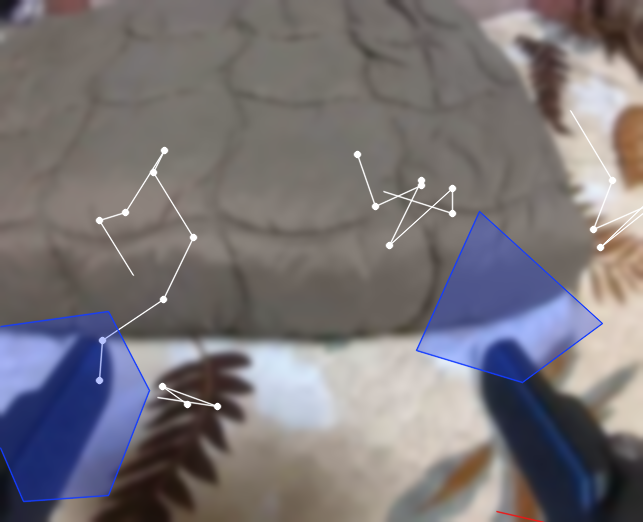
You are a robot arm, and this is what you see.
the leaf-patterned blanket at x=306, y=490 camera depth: 0.23 m.
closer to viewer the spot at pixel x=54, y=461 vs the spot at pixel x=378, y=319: The spot at pixel x=54, y=461.
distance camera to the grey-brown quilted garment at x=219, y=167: 0.25 m.
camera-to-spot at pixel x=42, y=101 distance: 0.29 m.
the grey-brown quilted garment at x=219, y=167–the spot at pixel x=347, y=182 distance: 0.07 m.
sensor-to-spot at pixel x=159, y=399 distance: 0.27 m.
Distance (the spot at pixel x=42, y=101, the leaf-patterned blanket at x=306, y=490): 0.31 m.
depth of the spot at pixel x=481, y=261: 0.24 m.
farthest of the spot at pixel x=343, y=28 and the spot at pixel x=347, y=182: The spot at pixel x=343, y=28.
